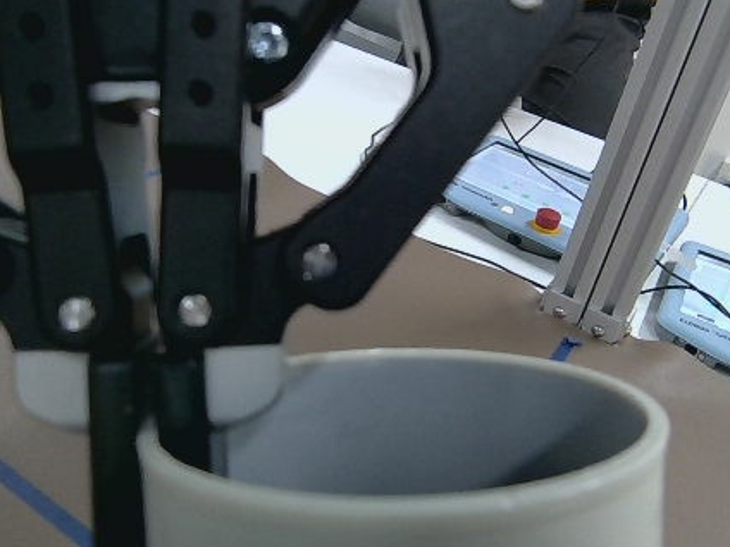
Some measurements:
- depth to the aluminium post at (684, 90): 52.6 cm.
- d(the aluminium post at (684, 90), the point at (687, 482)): 25.7 cm.
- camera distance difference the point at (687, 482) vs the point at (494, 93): 41.1 cm.
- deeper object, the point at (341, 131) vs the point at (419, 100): The point at (341, 131).
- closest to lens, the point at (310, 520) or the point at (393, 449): The point at (310, 520).
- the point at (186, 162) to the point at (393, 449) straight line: 7.4 cm.
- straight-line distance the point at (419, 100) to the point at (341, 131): 104.8 cm.
